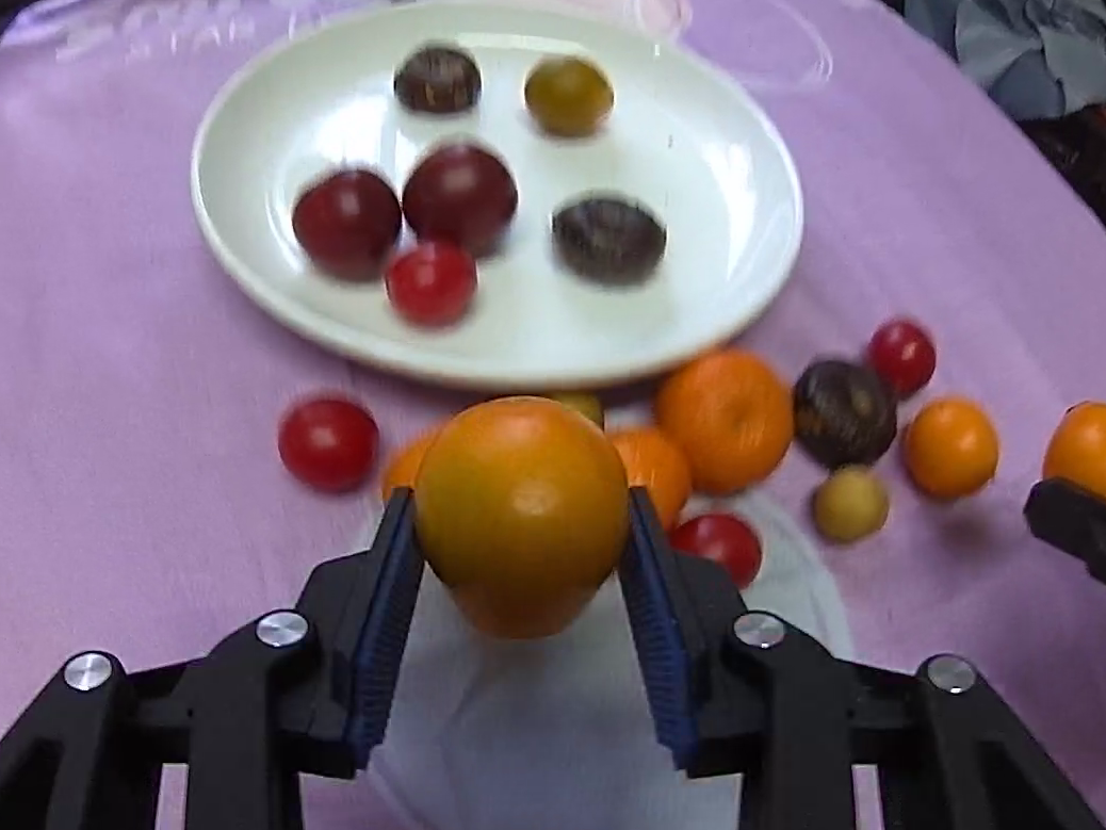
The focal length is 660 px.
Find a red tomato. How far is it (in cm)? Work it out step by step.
Position in the image: (328, 440)
Edge pixels: (328, 396), (328, 491)
Apparent size = 491 - 396 = 95 px
Real size ≈ 2.8 cm
Depth = focal length · real size / apparent size = 660 · 2.8 / 95 = 19.5 cm
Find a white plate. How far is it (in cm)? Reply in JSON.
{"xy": [684, 142], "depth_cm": 31.3}
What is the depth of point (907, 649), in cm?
17.6
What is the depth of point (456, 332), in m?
0.23
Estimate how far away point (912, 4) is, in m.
0.88
